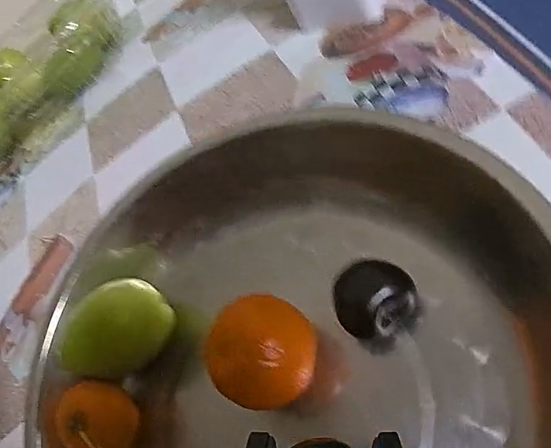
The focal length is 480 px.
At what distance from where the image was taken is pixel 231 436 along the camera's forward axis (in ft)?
0.567

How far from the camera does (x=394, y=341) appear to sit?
0.533 feet

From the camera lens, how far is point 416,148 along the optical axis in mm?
162

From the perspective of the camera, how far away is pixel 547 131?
0.172 m

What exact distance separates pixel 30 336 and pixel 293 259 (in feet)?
0.569

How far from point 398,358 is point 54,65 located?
31.4cm

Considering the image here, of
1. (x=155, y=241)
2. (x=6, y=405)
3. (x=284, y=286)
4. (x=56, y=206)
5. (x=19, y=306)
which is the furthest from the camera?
(x=56, y=206)

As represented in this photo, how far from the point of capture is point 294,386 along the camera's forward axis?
14.8 centimetres

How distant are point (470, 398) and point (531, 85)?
5.50 inches

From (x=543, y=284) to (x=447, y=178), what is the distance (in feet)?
0.162

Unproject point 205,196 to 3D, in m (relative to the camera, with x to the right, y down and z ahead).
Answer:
(-0.031, -0.013, 0.211)

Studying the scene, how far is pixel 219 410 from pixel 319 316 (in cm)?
5.6

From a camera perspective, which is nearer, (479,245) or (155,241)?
(479,245)

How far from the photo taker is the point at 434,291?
0.164m

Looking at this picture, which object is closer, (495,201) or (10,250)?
(495,201)

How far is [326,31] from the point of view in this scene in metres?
0.257

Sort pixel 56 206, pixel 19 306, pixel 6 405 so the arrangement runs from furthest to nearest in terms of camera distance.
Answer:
pixel 56 206 > pixel 19 306 > pixel 6 405

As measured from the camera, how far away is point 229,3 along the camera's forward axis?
0.314 meters

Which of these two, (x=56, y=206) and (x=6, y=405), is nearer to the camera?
(x=6, y=405)

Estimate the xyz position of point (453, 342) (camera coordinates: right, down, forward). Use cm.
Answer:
(6.2, 4.0, 15.3)

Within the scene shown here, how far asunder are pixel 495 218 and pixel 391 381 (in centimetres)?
6.8

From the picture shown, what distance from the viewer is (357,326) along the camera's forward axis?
0.506 ft

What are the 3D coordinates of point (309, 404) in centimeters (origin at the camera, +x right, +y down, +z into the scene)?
(1.2, 6.6, 16.5)
